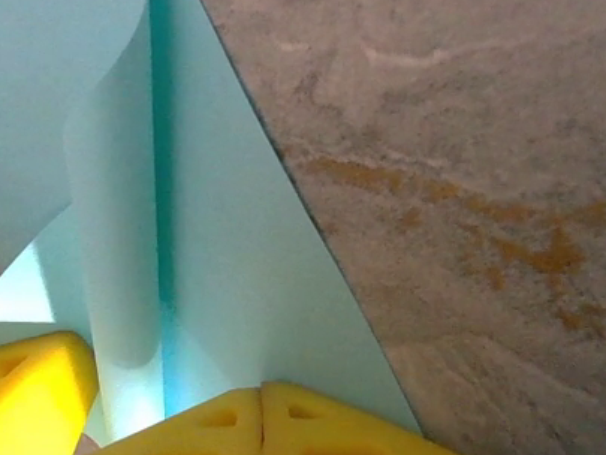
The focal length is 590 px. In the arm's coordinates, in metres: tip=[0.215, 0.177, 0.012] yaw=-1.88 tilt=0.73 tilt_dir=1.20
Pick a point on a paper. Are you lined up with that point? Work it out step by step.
Paper: pixel (36, 24)
Spot straight below the gripper: (270, 408)
Error right in the image ≈ -0.050 m
Error up in the image ≈ 0.058 m
Image right, in the arm's axes = (cos(yaw), sin(yaw)) = (cos(-1.88), sin(-1.88)) = (-0.304, -0.953)
Image up, in the arm's axes = (-sin(yaw), cos(yaw)) = (0.953, -0.304)
Move = error right × image right + error up × image up = -0.050 × (-0.304, -0.953) + 0.058 × (0.953, -0.304) = (0.070, 0.030) m
Target = tip + move = (0.215, 0.177) + (0.070, 0.030) = (0.285, 0.207) m
Distance to move = √(0.070² + 0.030²) = 0.076 m
Lined up (within 0.02 m)? 0.076 ≥ 0.02, so no
